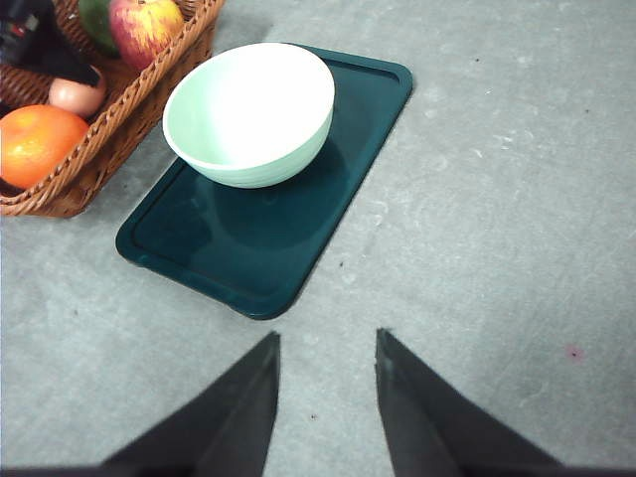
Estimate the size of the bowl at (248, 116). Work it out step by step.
Actual size ≈ 12.9 cm
Edges: (163, 115), (331, 115)
Size in the image = 331 − 163 = 168 px
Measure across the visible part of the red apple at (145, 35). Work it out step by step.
Actual size ≈ 5.5 cm
Edges: (112, 35), (175, 35)
Size in the image = 175 − 112 = 63 px
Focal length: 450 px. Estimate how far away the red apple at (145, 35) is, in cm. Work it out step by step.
Depth = focal length × actual size ÷ size in the image = 450 × 5.5 ÷ 63 = 39.3 cm
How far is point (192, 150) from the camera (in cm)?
34.8
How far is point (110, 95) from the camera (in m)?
0.460
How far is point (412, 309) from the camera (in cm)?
30.3
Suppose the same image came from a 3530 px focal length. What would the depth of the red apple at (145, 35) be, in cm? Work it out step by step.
Depth = focal length × actual size ÷ size in the image = 3530 × 5.5 ÷ 63 = 308.2 cm
